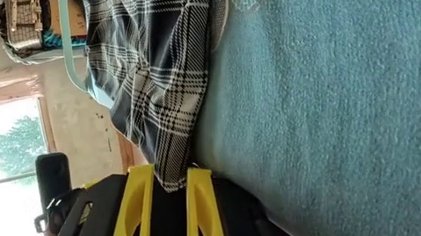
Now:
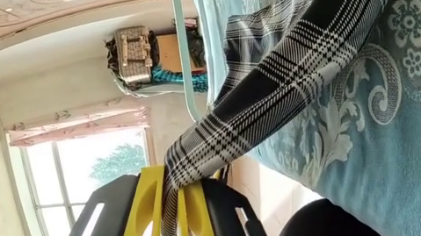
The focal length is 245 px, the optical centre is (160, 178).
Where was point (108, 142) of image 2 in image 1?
[5, 116]
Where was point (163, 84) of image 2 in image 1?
[55, 49]
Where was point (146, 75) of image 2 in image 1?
[36, 40]
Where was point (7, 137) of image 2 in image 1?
out of view
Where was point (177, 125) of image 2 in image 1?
[69, 93]
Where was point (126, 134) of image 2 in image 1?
[21, 106]
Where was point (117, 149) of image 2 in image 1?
[16, 123]
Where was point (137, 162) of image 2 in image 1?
[38, 136]
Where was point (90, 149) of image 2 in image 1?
out of view
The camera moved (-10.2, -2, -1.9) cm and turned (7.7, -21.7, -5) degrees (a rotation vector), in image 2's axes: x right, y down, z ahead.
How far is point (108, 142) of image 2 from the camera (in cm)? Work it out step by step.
Same point in image 1: (5, 116)
Lens distortion: too large to triangulate
Depth by eye ~ 398.8 cm
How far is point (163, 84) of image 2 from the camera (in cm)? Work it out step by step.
Same point in image 1: (55, 49)
Lens distortion: too large to triangulate
Depth by eye ~ 287.7 cm
